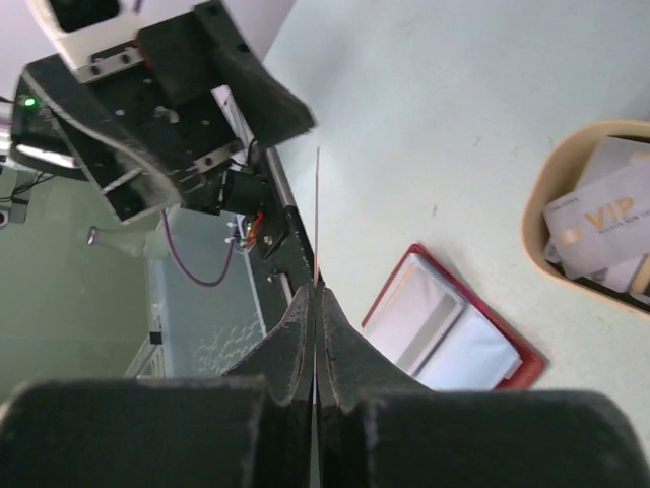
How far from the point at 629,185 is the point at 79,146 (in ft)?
1.04

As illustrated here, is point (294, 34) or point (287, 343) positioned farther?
point (294, 34)

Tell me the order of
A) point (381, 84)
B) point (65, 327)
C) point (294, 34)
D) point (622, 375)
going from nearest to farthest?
1. point (622, 375)
2. point (381, 84)
3. point (294, 34)
4. point (65, 327)

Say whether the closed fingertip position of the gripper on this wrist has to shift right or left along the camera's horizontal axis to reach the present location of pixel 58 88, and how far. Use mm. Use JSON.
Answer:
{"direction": "left", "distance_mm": 141}

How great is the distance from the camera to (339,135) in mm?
548

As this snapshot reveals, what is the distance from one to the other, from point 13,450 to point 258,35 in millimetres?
851

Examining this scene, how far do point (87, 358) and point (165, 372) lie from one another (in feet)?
3.48

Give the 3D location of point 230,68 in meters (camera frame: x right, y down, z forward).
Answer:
(-0.059, -0.110, 0.273)

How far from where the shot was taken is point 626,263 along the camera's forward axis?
0.25m

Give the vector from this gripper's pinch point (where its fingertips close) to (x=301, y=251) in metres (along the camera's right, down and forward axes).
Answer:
(-0.028, -0.007, 0.422)

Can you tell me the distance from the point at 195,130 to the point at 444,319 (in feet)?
0.79

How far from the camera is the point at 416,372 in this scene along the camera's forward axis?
1.248 feet

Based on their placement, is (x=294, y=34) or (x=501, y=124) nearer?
(x=501, y=124)

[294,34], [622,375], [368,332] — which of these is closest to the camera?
[622,375]

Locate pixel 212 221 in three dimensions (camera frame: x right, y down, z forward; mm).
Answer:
(-212, -43, 825)

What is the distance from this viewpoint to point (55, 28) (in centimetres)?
25.1

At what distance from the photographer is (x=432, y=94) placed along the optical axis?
0.43 meters

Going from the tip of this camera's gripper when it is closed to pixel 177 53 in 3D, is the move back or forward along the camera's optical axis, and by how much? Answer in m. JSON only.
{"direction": "forward", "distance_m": 0.128}

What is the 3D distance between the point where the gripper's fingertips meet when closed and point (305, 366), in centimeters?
6.9

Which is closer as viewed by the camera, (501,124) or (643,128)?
(643,128)

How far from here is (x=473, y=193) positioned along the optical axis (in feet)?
1.24

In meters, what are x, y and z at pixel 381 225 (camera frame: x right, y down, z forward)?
(0.059, -0.020, 0.463)

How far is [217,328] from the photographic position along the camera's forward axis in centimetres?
72.6

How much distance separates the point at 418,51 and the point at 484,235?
0.22 m

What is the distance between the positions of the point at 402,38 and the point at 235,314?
1.492 feet

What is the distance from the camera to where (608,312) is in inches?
11.06

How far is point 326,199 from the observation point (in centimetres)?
55.0
